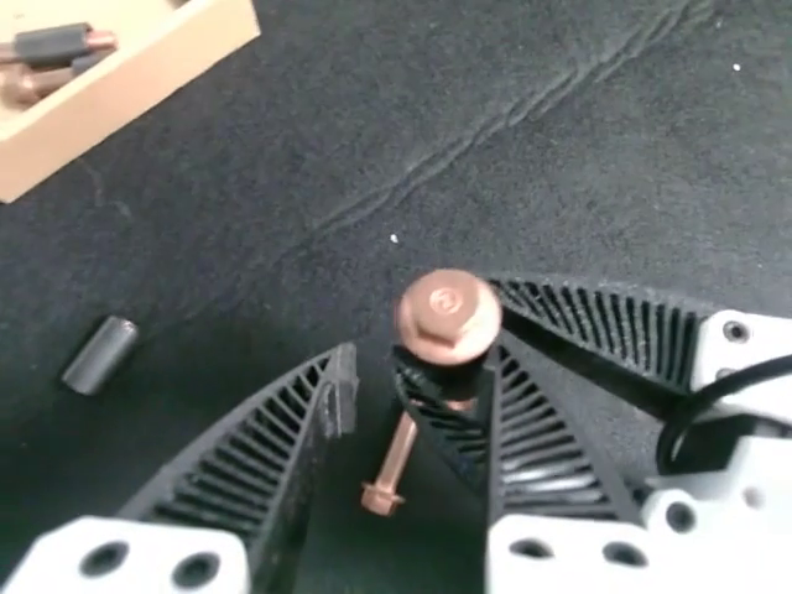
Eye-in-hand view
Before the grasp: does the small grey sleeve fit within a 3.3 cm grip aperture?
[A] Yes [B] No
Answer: A
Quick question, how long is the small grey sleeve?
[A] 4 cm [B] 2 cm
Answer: A
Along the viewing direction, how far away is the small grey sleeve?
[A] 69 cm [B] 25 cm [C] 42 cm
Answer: B
